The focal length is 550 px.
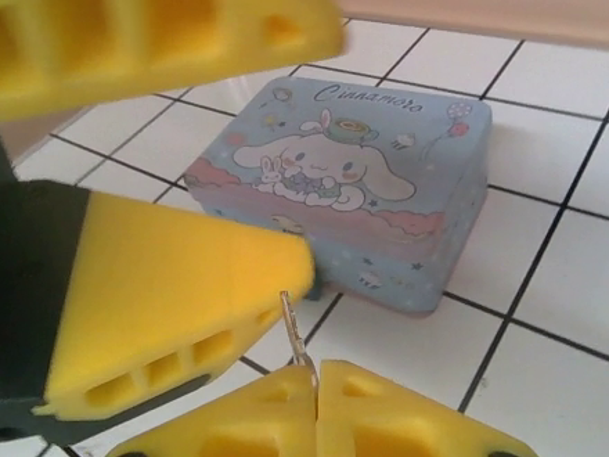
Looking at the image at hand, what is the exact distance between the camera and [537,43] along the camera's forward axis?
0.506 metres

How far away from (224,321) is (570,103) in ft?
1.366

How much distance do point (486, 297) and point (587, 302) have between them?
5.7 centimetres

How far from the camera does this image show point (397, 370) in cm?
32.0

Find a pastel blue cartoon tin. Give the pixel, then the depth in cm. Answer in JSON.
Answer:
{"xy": [348, 189], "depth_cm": 32.2}

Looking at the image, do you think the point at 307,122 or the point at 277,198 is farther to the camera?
the point at 307,122

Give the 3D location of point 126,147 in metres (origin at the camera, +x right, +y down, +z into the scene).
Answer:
(-0.178, -0.081, 0.542)

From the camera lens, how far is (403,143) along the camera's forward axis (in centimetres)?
33.7

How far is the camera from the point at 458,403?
29.9cm

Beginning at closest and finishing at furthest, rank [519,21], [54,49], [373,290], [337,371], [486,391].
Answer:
[54,49], [337,371], [486,391], [373,290], [519,21]

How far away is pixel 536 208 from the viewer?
37.7 cm

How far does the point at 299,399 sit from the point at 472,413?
24.4cm

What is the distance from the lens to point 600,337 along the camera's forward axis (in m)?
0.306

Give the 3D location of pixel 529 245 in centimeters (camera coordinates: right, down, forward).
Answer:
(14.7, 1.1, 35.7)

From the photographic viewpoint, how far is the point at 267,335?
0.355 metres

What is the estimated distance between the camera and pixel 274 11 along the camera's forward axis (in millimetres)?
70

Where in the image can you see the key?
(296, 339)

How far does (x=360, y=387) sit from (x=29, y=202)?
3.98 inches

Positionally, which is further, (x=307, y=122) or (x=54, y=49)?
(x=307, y=122)
